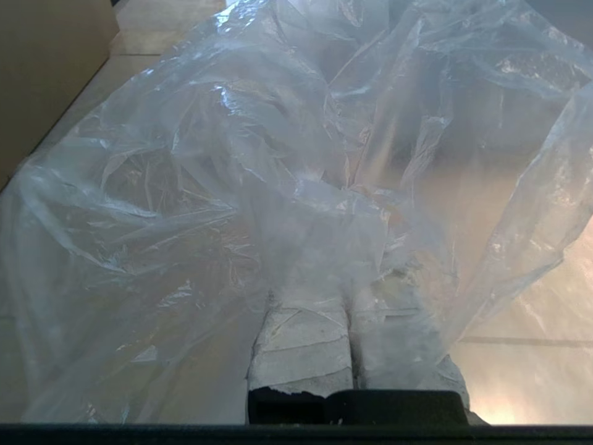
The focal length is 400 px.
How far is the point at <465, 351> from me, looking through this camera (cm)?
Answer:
~75.4 centimeters
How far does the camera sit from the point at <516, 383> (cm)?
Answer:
~71.5 centimeters
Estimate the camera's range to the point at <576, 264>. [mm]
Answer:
~888 millimeters
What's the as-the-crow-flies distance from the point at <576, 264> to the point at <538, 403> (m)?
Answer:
~0.364 meters
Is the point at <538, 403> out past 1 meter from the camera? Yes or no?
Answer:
no
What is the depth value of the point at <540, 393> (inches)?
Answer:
~27.6 inches
